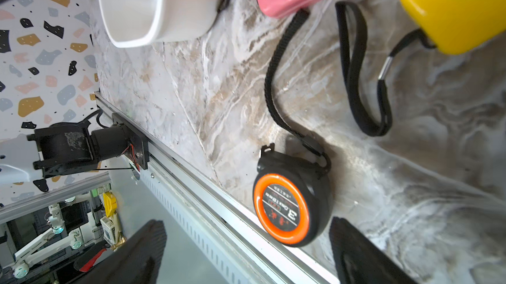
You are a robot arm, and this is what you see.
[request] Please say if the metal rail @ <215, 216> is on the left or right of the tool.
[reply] Left.
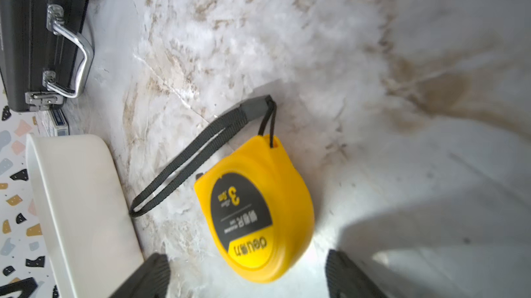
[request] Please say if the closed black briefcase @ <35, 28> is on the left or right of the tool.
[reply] Left.
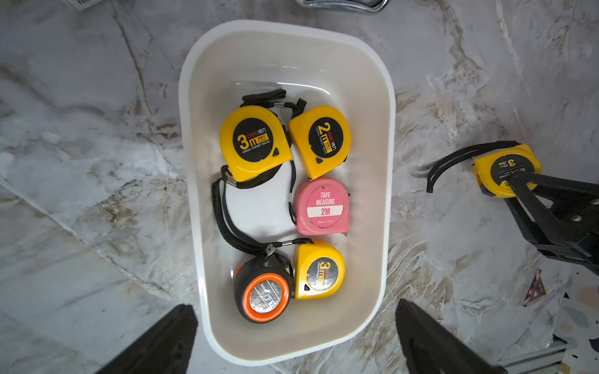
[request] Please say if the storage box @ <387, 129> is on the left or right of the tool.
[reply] Right.
